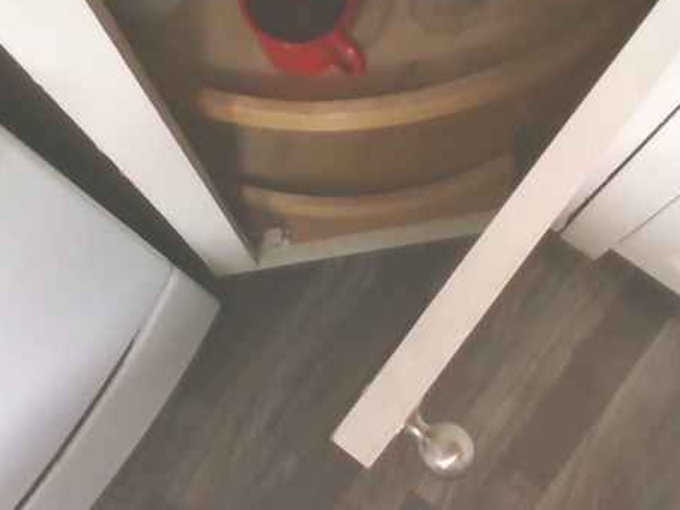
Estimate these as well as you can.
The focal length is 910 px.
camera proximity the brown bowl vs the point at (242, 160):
Not in view
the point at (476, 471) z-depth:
44.4 in
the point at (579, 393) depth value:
44.9 in
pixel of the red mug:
(298, 3)
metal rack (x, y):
Not in the image
